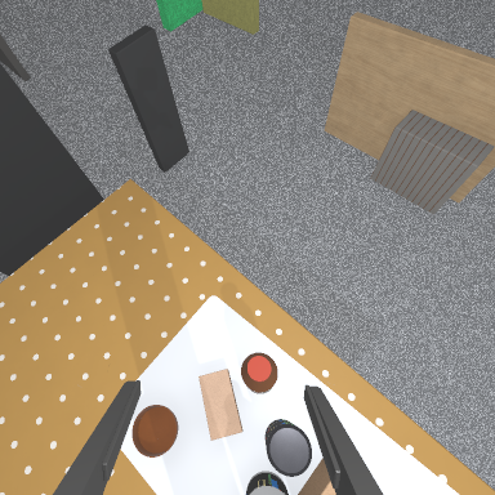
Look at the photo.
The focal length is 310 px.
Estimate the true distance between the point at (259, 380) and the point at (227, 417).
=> 14.7 centimetres
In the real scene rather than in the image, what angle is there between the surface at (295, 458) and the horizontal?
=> 0°
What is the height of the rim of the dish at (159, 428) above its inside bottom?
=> 2.0 centimetres
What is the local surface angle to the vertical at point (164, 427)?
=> 90°
